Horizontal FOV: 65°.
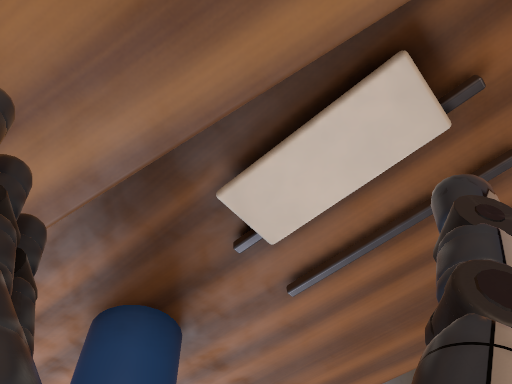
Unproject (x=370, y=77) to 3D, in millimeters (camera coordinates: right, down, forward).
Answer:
(58, -58, 205)

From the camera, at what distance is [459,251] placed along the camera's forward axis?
10.4 centimetres

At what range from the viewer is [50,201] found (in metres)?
0.224

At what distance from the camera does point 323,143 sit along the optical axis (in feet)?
0.734

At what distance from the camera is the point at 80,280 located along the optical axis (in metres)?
0.301

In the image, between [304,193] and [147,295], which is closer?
[304,193]

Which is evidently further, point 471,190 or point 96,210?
point 96,210

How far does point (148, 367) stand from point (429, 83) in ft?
0.845

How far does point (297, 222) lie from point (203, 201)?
0.063 meters

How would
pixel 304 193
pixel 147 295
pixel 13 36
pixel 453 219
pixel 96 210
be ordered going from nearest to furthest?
pixel 453 219, pixel 13 36, pixel 304 193, pixel 96 210, pixel 147 295

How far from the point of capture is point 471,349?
0.075 metres

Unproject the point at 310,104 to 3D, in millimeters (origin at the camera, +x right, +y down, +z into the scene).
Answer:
(31, -50, 231)

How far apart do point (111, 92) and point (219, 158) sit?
0.078 meters

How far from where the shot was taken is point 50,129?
0.657ft

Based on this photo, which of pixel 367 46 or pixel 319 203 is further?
pixel 319 203

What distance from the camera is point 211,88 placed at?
0.630 ft

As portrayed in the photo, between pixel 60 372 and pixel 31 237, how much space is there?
0.292 meters

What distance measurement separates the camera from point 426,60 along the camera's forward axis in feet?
0.720

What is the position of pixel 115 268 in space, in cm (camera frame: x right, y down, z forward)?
(-10.3, 5.6, 29.5)

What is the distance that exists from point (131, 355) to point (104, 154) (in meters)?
0.153

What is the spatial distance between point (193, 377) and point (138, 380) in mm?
117

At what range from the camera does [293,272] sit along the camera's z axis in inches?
12.04

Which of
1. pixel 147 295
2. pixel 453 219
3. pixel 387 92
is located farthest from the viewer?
pixel 147 295
